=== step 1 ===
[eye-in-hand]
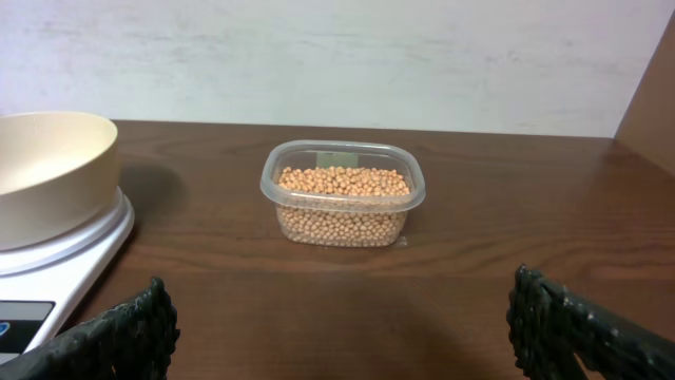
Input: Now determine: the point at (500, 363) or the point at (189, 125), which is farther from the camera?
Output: My answer is the point at (189, 125).
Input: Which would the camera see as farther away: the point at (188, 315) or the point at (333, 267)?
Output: the point at (333, 267)
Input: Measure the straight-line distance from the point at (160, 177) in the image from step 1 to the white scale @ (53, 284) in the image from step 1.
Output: I get 20.0cm.
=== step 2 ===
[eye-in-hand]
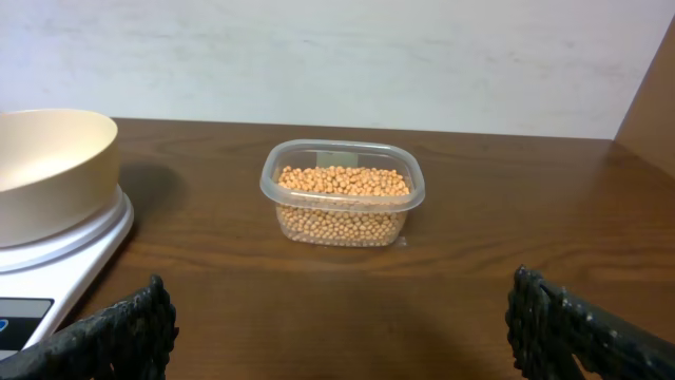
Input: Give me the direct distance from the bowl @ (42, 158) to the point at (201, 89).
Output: Approximately 27.0cm.
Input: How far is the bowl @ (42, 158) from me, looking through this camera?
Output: About 34.9cm from the camera.
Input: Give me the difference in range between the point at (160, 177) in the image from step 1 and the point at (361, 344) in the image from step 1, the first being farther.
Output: Estimated 18.4cm.
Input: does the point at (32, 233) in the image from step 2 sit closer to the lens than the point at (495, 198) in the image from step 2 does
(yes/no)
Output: yes
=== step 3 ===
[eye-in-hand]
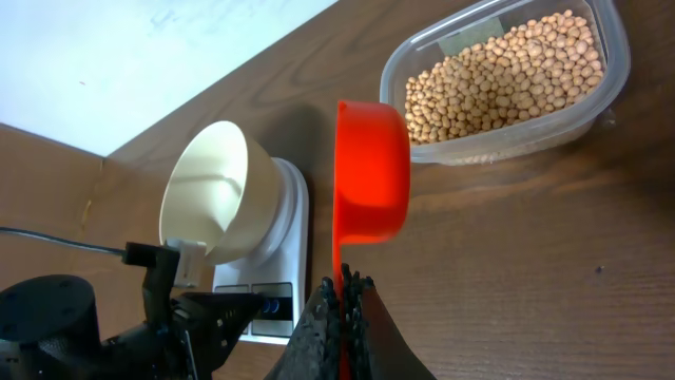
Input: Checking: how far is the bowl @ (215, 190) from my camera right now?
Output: Somewhere near 44.7cm.
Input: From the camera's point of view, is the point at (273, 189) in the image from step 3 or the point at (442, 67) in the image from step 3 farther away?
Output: I'd go with the point at (273, 189) in the image from step 3.
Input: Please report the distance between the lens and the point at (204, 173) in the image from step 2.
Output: Roughly 45.9cm.
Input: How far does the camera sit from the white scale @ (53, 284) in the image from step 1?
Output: I'd say 26.8cm.
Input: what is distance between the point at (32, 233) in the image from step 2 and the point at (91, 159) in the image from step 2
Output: Somewhere around 7.1cm.
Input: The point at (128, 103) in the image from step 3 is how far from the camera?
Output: Its depth is about 74.7cm.
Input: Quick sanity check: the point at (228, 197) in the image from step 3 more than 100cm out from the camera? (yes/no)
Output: no
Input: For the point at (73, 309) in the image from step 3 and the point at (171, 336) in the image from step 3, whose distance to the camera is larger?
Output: Farther: the point at (171, 336) in the image from step 3
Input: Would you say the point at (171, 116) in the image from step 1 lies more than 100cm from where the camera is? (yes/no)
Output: no
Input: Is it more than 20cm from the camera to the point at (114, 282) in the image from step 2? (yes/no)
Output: yes
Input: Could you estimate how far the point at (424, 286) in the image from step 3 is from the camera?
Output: The camera is 29.2cm from the point at (424, 286) in the image from step 3.
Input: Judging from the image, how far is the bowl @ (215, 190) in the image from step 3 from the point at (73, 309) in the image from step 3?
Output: About 24.2cm apart.
